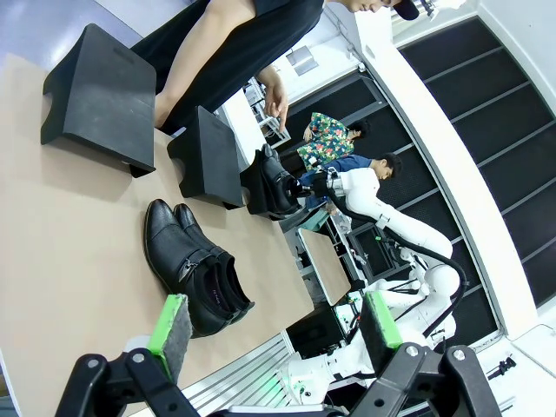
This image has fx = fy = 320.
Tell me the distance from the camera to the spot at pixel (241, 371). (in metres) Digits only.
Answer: 0.83
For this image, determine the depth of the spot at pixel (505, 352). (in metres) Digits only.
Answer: 3.32
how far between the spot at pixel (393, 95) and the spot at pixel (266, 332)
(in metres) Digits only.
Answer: 5.04
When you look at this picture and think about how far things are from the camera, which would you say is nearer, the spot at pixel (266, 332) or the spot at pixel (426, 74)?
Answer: spot at pixel (266, 332)
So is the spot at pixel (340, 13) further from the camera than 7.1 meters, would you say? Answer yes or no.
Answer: no
